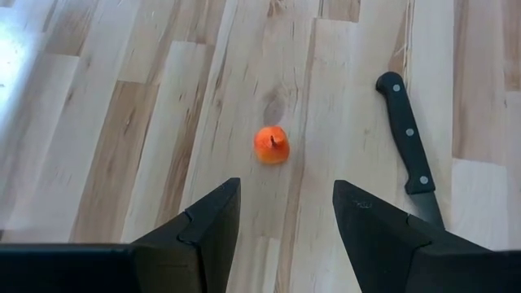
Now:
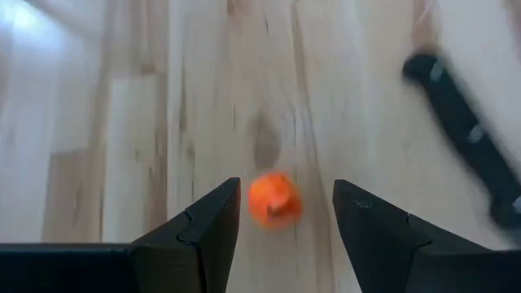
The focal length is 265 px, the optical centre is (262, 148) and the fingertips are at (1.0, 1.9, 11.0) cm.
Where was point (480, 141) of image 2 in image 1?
[412, 136]
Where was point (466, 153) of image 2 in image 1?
[401, 144]
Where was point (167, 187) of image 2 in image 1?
[198, 123]
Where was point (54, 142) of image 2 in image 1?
[121, 73]
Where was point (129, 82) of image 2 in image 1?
[184, 45]
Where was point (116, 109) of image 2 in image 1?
[171, 62]
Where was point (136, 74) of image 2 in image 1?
[191, 41]
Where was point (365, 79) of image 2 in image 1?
[350, 82]
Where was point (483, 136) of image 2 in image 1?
[414, 134]
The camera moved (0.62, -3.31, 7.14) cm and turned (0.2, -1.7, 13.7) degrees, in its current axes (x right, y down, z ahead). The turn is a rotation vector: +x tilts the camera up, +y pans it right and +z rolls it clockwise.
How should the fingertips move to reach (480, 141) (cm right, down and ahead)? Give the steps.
In image 1: (412, 136)
Lens distortion: small
Without the rotation = (412, 136) rotated by (-0.2, 1.7, -13.7) degrees = (415, 100)
Disparity in x = 415 - 480 = -65 px
Pixels from centre = 415 - 262 = 153 px
Depth = (focal length * move right - pixels from centre * move ahead) / disparity = (265 * 0.62 - 153 * 7.14) / (-65) = (164.3 - 1092.42) / (-65) = -928.12 / (-65) = 14.3 cm
Right of the camera ~ 12.0 cm
Down from the camera ~ -0.4 cm
From the fingertips = (right, down, depth) - fingertips = (12.0, -0.4, 14.3) - (1.0, 1.9, 11.0) = (11.0, -2.3, 3.3) cm
Between the fingers? no
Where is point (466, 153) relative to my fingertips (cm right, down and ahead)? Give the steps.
In image 1: (401, 144)
Lens distortion: small
Without the rotation = (401, 144) rotated by (-0.2, 1.7, -13.7) degrees = (406, 111)
Disparity in x = 406 - 466 = -60 px
Pixels from centre = 406 - 262 = 144 px
Depth = (focal length * move right - pixels from centre * move ahead) / disparity = (265 * 0.62 - 144 * 7.14) / (-60) = (164.3 - 1028.16) / (-60) = -863.86 / (-60) = 14.4 cm
Right of the camera ~ 11.3 cm
Down from the camera ~ 0.3 cm
From the fingertips = (right, down, depth) - fingertips = (11.3, 0.3, 14.4) - (1.0, 1.9, 11.0) = (10.3, -1.6, 3.4) cm
Between the fingers? no
